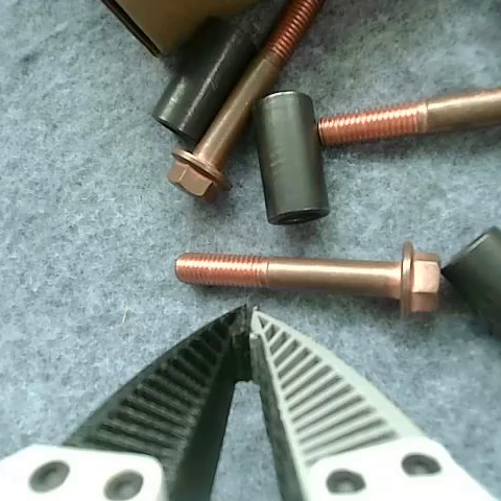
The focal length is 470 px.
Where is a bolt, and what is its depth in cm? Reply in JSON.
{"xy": [303, 273], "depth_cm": 13.2}
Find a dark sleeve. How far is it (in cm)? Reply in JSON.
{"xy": [292, 157], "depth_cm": 13.0}
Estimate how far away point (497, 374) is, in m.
0.127
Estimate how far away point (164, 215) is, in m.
0.153
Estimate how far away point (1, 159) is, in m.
0.169
